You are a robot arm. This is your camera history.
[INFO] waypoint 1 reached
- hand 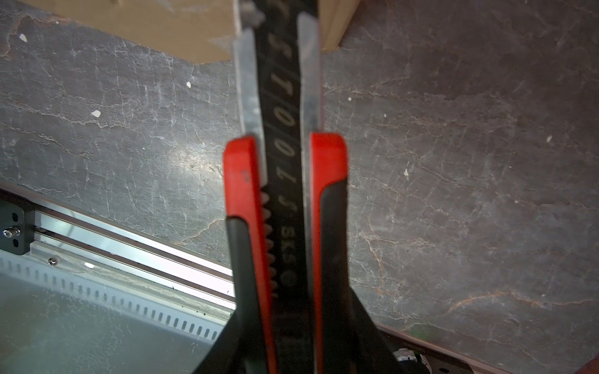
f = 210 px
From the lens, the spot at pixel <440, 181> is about 8.9 inches away.
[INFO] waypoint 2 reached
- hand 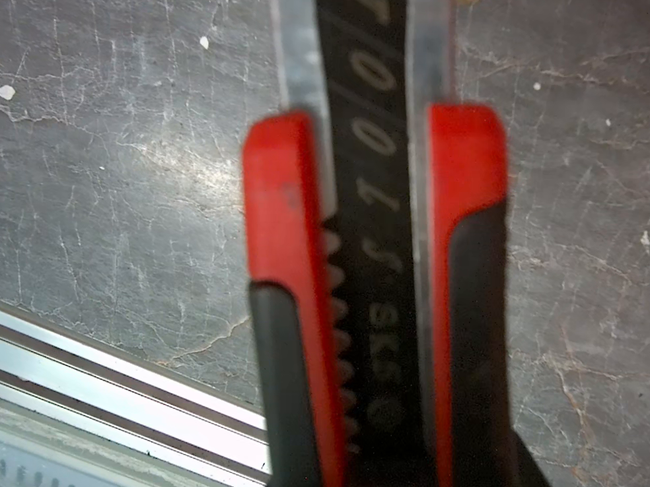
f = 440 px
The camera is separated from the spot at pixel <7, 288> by 11.2 inches.
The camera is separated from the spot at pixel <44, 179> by 10.0 inches.
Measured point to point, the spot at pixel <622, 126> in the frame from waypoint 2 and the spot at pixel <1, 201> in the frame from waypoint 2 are 12.5 inches apart.
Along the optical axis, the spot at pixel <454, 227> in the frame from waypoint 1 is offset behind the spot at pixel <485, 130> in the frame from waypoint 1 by 1.3 inches.
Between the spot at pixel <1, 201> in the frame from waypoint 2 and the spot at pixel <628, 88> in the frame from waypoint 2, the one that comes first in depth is the spot at pixel <628, 88> in the frame from waypoint 2.
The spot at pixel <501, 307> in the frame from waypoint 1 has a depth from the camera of 10.8 inches.
